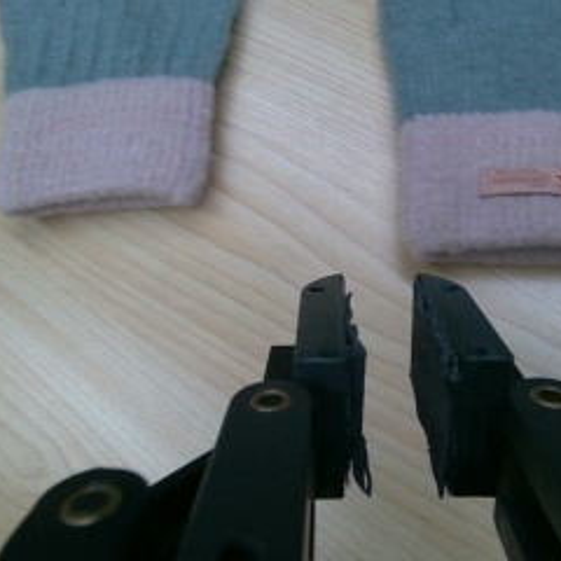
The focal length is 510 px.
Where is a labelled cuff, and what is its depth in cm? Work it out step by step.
Pixel: (104, 143)
Endpoints: (99, 82), (108, 208)
Apparent span = sqrt((108 - 99)^2 + (208 - 82)^2) = 126 px
True span ≈ 5.1 cm
Distance from the camera = focal length * true span / apparent span = 510 * 5.1 / 126 = 20.6 cm
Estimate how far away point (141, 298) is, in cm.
18.7
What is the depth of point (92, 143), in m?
0.193
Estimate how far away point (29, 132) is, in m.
0.194
